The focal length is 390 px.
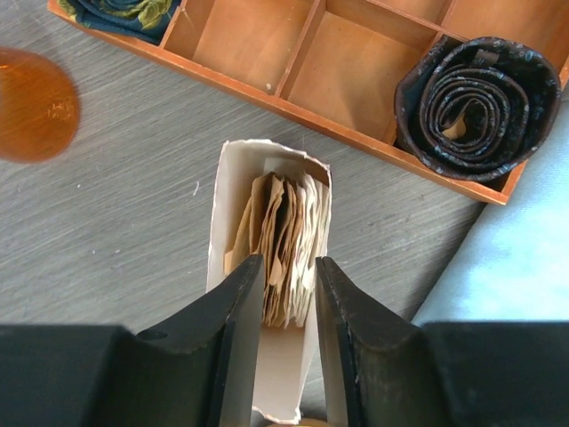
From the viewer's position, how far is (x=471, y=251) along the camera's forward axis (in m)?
0.281

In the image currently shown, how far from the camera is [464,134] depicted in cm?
29.0

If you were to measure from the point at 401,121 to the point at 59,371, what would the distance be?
0.746ft

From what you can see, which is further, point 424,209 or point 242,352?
point 424,209

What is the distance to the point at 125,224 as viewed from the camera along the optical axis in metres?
0.331

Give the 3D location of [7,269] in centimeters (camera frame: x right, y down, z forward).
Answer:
(-24.5, 4.9, 34.3)

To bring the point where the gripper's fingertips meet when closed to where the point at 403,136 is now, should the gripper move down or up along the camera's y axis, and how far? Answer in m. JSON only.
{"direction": "up", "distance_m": 0.067}

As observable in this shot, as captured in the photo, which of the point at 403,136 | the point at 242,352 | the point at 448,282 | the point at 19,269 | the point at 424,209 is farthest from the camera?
the point at 19,269

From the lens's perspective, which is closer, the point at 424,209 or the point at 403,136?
the point at 403,136

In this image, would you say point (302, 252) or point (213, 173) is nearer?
point (302, 252)

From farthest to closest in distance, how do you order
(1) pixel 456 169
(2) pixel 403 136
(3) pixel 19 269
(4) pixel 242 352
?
(3) pixel 19 269 → (1) pixel 456 169 → (2) pixel 403 136 → (4) pixel 242 352

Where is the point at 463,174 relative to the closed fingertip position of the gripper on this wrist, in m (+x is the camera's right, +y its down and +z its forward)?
(0.109, -0.044, 0.083)

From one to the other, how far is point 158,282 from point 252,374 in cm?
24.2

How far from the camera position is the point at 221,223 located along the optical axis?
0.197m

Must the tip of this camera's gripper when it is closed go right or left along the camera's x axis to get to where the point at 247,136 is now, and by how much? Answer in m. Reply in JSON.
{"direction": "left", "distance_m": 0.031}

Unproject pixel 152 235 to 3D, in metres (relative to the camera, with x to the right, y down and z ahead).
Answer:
(-0.112, 0.019, 0.330)

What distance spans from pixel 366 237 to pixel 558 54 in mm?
186

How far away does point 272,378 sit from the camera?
0.214 metres

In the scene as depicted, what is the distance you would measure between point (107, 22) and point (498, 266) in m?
0.315

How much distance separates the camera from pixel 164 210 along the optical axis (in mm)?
327

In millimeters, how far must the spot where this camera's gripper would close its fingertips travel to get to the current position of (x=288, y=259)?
61

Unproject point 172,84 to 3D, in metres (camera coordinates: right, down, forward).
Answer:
(-0.092, -0.105, 0.317)

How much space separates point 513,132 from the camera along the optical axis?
0.831 ft

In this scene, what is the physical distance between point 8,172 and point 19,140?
7.0cm

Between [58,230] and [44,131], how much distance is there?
88 millimetres

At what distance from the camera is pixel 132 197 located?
12.92 inches

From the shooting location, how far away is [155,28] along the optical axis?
0.266 metres
